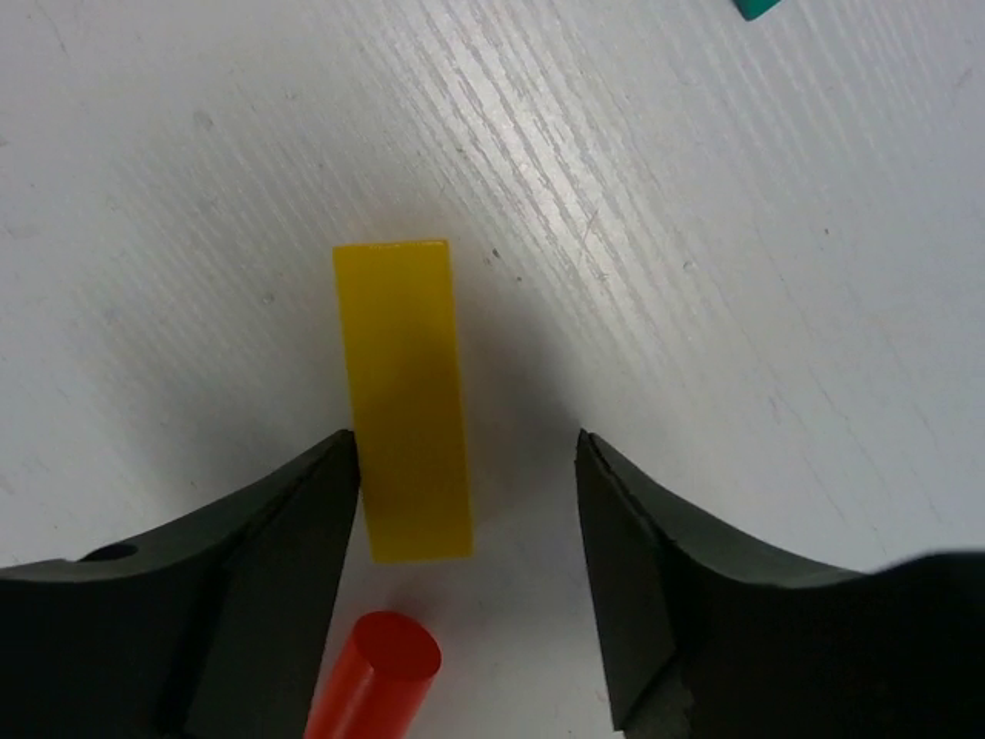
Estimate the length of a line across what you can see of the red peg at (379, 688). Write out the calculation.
Physical span ≈ 2.4 cm
Edge pixels: (334, 666), (418, 708)
Span in pixels = √((418 - 334)² + (708 - 666)²) = 94 px
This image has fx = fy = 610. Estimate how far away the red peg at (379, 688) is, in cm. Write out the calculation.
Distance = focal length · physical span / span in pixels = 610 · 2.4 / 94 = 15.6 cm
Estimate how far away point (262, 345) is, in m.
0.14
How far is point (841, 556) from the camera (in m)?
0.17
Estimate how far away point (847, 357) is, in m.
0.15
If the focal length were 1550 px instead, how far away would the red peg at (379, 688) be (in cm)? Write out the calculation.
Distance = focal length · physical span / span in pixels = 1550 · 2.4 / 94 = 39.6 cm
